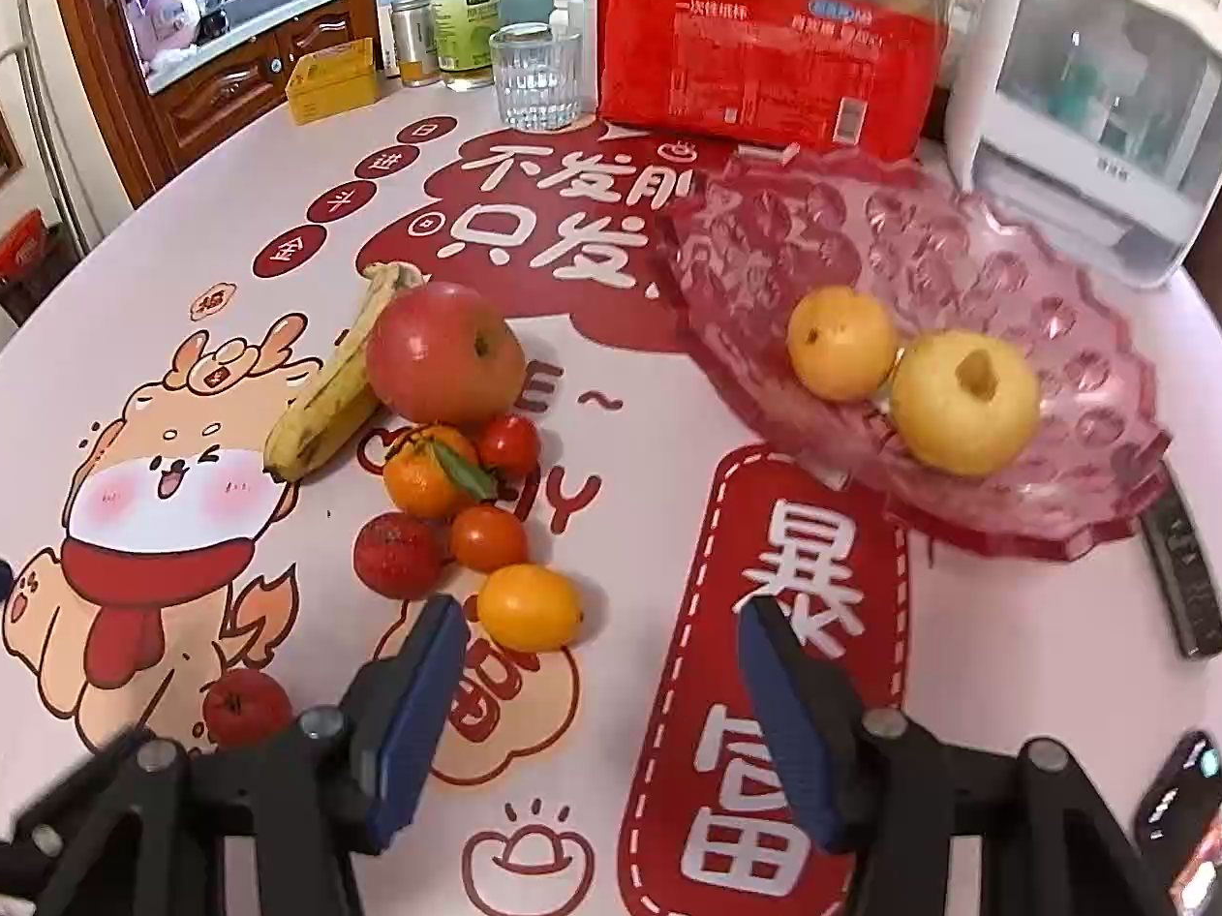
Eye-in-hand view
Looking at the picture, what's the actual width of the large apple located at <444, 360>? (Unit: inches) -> About 2.5 in
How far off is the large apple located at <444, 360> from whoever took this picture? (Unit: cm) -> About 23.0 cm
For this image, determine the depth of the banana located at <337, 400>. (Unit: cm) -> About 24.9 cm
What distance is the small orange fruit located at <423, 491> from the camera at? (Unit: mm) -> About 224 mm
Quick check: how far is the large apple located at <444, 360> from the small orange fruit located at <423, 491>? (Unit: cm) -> About 5.3 cm
